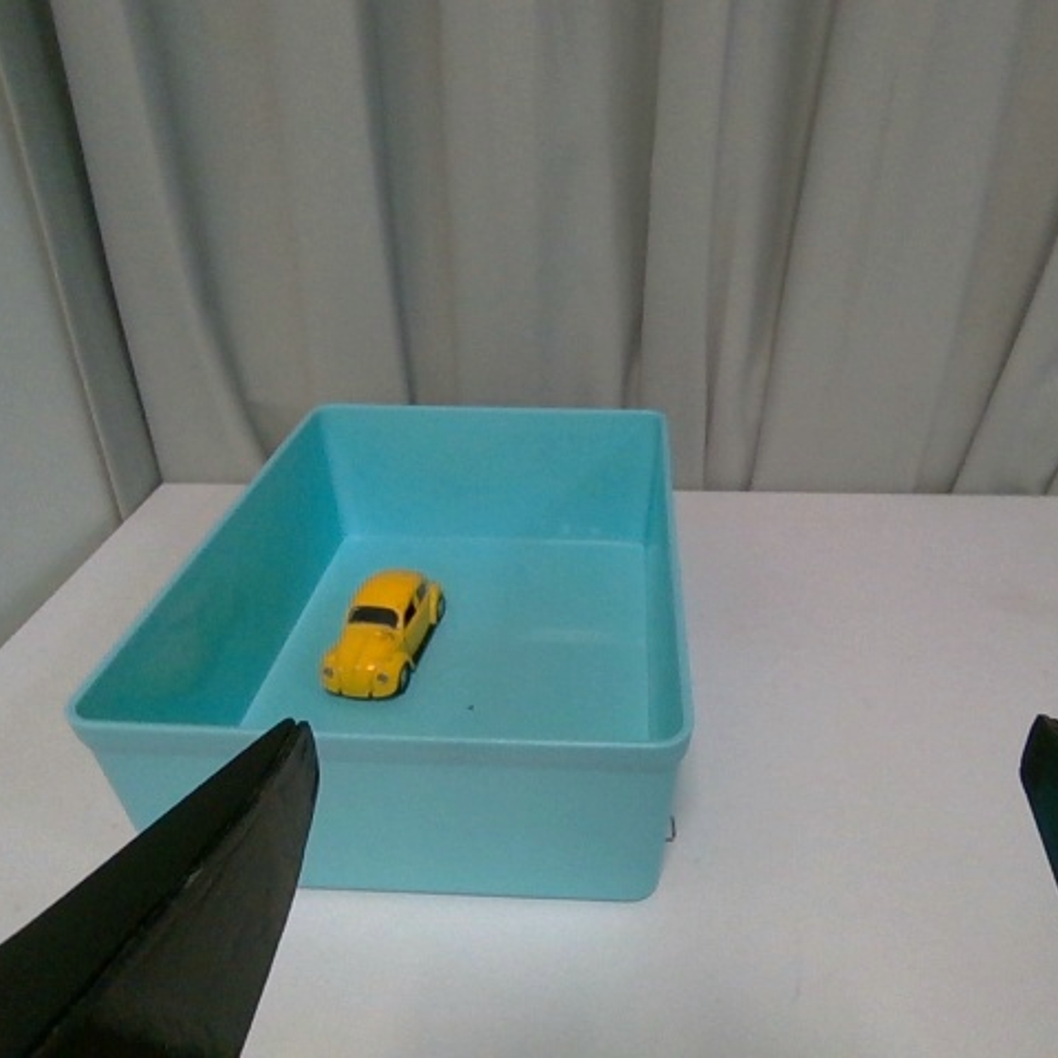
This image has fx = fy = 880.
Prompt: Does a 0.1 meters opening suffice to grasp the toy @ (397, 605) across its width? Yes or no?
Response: yes

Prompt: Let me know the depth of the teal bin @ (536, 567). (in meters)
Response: Approximately 0.601 meters.

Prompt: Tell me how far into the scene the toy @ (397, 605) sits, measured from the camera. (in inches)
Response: That's 18.9 inches.

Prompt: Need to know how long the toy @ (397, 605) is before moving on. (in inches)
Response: Around 3.1 inches, longest side.

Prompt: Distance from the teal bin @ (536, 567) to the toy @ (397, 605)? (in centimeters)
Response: Looks like 14.0 centimeters.

